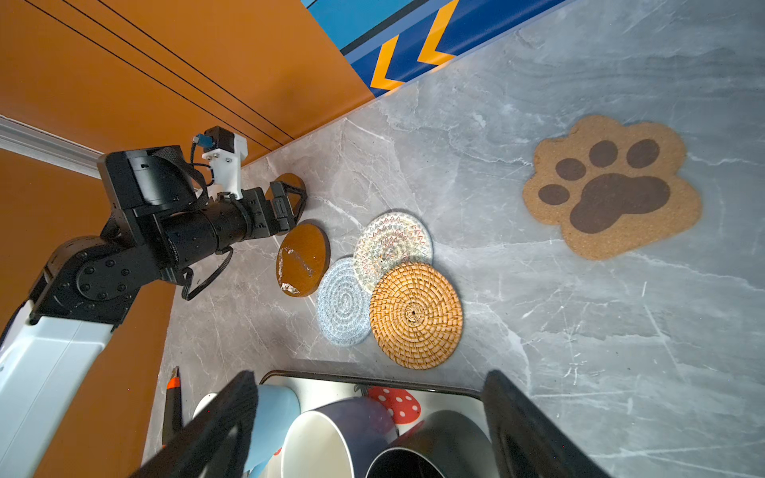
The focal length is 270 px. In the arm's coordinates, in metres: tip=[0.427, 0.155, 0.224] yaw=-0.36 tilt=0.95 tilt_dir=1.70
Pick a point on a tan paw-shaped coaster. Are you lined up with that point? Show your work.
Tan paw-shaped coaster: pixel (604, 186)
Spot straight below the gripper: (489, 349)
Error right in the picture ≈ 0.115 m
Error up in the picture ≈ 0.128 m
Picture right, in the arm's axes = (cos(yaw), sin(yaw)) = (cos(-0.36), sin(-0.36)) = (0.936, -0.352)
Picture up, in the arm's axes = (-sin(yaw), cos(yaw)) = (0.352, 0.936)
Move = error right * picture right + error up * picture up = 0.115 * (0.936, -0.352) + 0.128 * (0.352, 0.936) = (0.153, 0.079) m
Target = tip + move = (0.427, 0.155) + (0.153, 0.079) = (0.580, 0.234) m
Length of the move = sqrt(0.153^2 + 0.079^2) = 0.172 m
Lined up (within 0.02 m)? 0.172 >= 0.02, so no
